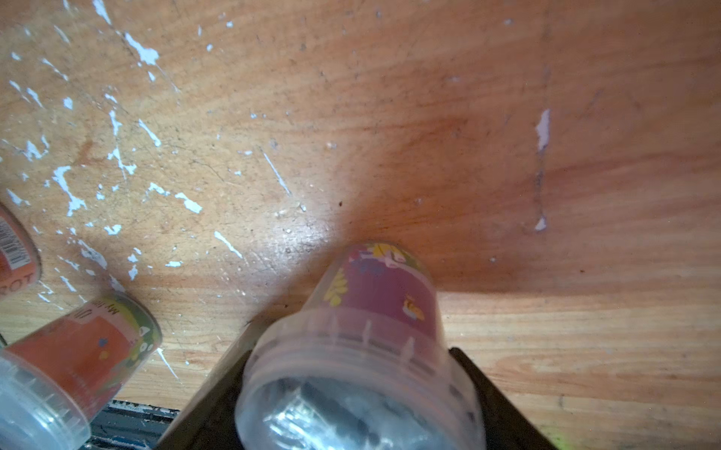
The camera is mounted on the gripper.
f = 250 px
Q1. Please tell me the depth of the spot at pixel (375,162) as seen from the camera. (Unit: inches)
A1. 4.1 in.

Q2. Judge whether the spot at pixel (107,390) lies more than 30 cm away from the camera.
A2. No.

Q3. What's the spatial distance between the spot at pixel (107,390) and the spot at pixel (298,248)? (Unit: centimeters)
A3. 14.4 cm.

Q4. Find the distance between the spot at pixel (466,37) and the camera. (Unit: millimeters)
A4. 83 mm.

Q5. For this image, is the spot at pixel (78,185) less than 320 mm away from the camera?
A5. Yes.

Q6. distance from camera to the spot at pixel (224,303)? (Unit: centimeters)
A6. 15.6 cm.

